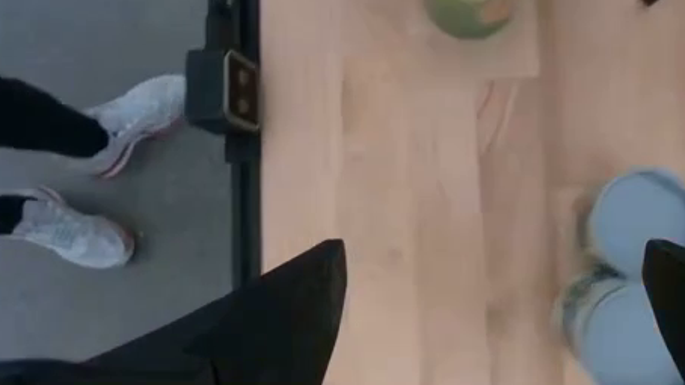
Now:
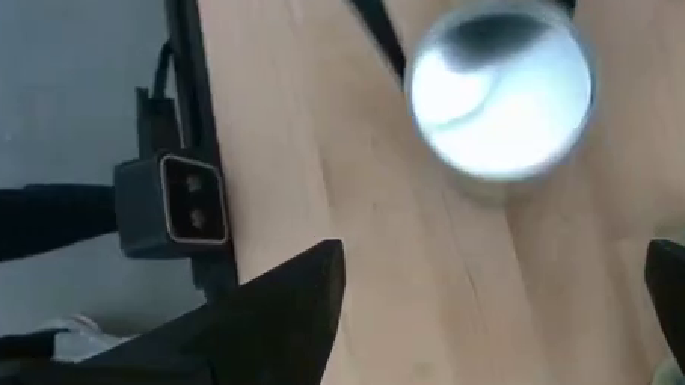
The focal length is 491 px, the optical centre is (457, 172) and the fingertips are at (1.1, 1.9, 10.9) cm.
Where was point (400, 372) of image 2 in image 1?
[376, 254]
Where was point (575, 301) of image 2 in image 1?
[516, 224]
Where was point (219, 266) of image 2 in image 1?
[247, 148]
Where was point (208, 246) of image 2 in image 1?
[245, 129]
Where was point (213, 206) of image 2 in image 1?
[253, 99]
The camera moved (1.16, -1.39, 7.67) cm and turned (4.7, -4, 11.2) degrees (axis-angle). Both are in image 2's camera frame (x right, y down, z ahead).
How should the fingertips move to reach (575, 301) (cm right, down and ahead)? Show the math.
In image 1: (516, 224)
Lens distortion: small
Corrected for the turn = (516, 224) rotated by (-4.7, 4, -11.2) degrees = (565, 250)
Shift in y = 250 - 301 = -51 px
Pixels from centre = 250 - 172 = 78 px
Depth = (focal length × move down - pixels from centre × move ahead) / shift = (491 × (-1.39) - 78 × 7.67) / (-51) = (-682.49 - 598.26) / (-51) = -1280.75 / (-51) = 25.1 cm
Right of the camera = (x - centre x) × depth / focal length = (575 - 457) × 25.1 / 491 = 6.0 cm
Down from the camera = (y - centre y) × depth / focal length = (301 - 172) × 25.1 / 491 = 6.6 cm
From the fingertips = (right, down, depth) - fingertips = (6.0, 6.6, 25.1) - (1.1, 1.9, 10.9) = (4.9, 4.7, 14.2) cm
Would the fingertips close on that exact spot? no
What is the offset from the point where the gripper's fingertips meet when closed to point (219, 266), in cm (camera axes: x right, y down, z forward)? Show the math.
In image 1: (247, 148)
Lens distortion: small
Corrected for the turn = (247, 148) rotated by (-4.7, 4, -11.2) degrees = (289, 225)
Shift in x = 289 - 219 = 70 px
Pixels from centre = 289 - 457 = -168 px
Depth = (focal length × move right - pixels from centre × move ahead) / shift = (491 × 1.16 - (-168) × 7.67) / 70 = (569.56 - (-1288.56)) / 70 = 1858.12 / 70 = 26.5 cm
Right of the camera = (x - centre x) × depth / focal length = (219 - 457) × 26.5 / 491 = -12.8 cm
Down from the camera = (y - centre y) × depth / focal length = (266 - 172) × 26.5 / 491 = 5.1 cm
From the fingertips = (right, down, depth) - fingertips = (-12.8, 5.1, 26.5) - (1.1, 1.9, 10.9) = (-13.9, 3.2, 15.6) cm
Would the fingertips close on that exact spot? no
